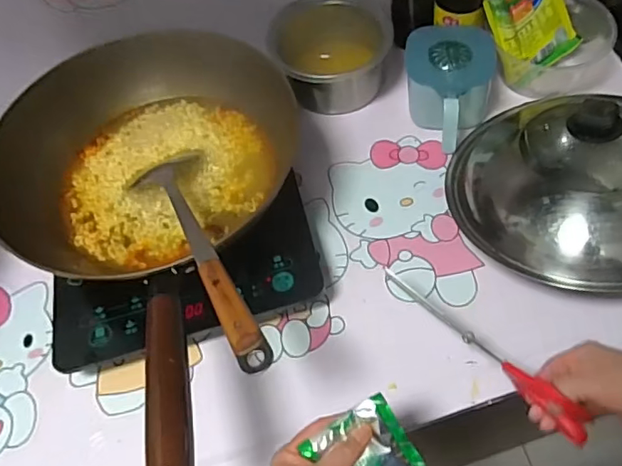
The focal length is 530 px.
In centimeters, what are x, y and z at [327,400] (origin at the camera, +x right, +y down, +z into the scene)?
(2.0, 17.1, 54.3)

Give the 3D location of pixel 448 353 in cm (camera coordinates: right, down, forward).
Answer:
(14.5, 12.6, 53.8)

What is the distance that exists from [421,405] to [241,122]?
1.271ft

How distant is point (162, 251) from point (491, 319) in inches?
13.94

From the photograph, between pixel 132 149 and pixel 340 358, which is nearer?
pixel 340 358

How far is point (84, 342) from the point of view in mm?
574

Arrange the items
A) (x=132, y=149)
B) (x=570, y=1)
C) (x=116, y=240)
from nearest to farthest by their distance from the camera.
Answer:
(x=116, y=240) < (x=132, y=149) < (x=570, y=1)

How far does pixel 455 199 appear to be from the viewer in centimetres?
60.0

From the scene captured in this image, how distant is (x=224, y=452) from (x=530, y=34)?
0.63 meters

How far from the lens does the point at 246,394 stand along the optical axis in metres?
0.56

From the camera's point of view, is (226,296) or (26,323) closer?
(226,296)

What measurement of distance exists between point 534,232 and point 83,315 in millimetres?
489

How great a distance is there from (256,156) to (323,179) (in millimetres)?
92

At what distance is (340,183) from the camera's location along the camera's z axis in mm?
670

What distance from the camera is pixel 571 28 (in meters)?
0.69

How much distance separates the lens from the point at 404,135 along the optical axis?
27.37 inches

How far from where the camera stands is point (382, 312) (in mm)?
575

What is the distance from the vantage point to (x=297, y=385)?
554mm

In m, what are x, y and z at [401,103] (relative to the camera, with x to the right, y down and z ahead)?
(0.128, -0.180, 0.720)

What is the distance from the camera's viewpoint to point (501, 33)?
66.6 cm

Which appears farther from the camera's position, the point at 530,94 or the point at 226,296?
the point at 530,94

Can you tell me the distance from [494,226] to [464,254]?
0.153ft

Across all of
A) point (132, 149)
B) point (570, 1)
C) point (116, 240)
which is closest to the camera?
point (116, 240)
